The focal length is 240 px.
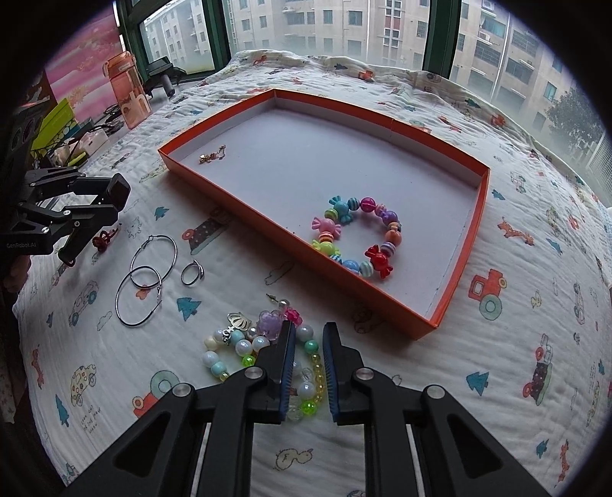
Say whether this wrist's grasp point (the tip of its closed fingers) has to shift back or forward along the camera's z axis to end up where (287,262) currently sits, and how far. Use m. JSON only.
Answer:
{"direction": "forward", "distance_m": 0.026}

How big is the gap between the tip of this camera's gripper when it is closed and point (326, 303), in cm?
1.9

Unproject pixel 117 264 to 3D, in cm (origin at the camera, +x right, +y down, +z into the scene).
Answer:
(-17.0, 0.0, 16.0)

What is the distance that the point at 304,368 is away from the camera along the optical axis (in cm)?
12.3

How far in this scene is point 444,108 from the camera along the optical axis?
0.28m

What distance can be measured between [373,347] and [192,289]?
0.400ft

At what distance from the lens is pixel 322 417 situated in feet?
0.34

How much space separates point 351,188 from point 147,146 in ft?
1.09

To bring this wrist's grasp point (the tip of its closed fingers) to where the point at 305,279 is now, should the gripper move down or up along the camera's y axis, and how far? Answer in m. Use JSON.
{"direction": "up", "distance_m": 0.027}

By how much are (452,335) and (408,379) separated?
0.135ft

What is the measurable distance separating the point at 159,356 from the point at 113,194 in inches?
5.68

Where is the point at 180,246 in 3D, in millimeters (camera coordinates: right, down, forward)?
(-100, -14, 166)

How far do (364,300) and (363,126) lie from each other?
0.21m

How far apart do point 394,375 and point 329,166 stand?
180 mm

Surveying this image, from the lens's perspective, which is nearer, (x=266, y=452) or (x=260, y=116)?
(x=266, y=452)

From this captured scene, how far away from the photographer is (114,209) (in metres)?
0.14

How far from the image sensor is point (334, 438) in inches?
3.87

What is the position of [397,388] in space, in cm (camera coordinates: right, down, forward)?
(3.2, 4.4, 7.0)

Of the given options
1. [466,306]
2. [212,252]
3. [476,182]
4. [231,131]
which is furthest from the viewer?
[231,131]

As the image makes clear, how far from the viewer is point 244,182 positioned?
200 mm

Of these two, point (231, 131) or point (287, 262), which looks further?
point (231, 131)

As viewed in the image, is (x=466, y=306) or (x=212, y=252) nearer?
(x=466, y=306)

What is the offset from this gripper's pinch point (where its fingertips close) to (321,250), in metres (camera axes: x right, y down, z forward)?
(0.008, -0.045, 0.017)

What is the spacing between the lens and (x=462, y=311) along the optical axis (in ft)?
0.43

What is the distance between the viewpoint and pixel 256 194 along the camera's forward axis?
0.622ft

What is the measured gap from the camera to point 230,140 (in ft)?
0.81

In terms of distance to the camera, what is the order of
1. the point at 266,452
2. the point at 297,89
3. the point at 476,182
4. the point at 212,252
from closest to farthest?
the point at 266,452
the point at 212,252
the point at 476,182
the point at 297,89
